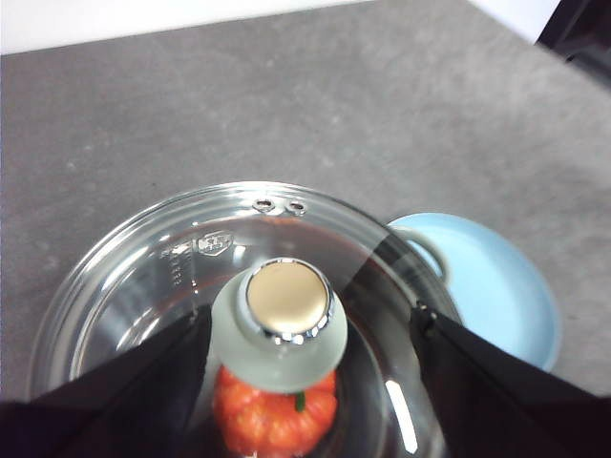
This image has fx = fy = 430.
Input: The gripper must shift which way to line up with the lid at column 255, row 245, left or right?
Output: left
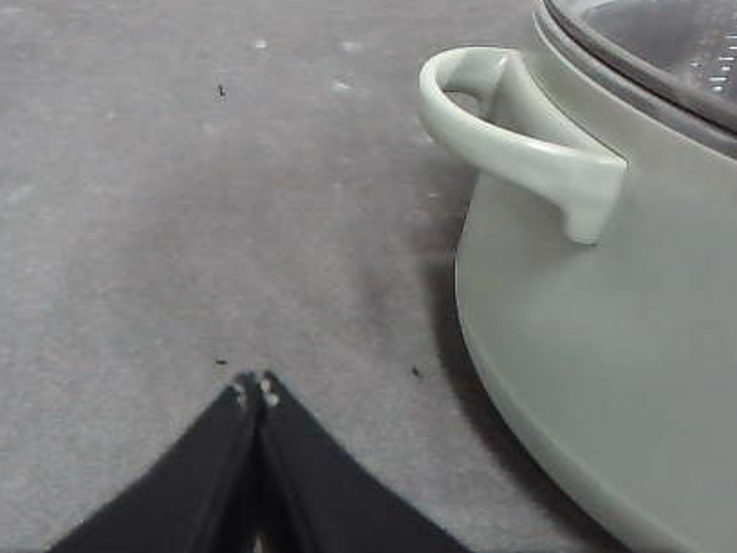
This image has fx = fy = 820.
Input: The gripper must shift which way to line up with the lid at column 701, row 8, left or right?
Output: right
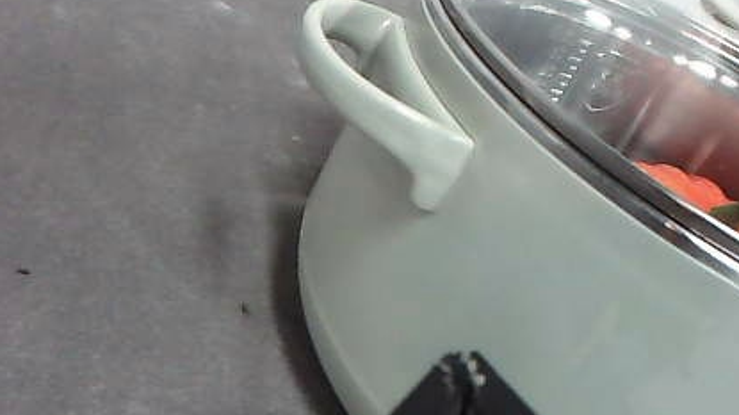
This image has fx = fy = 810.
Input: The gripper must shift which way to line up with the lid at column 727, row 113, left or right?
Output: right
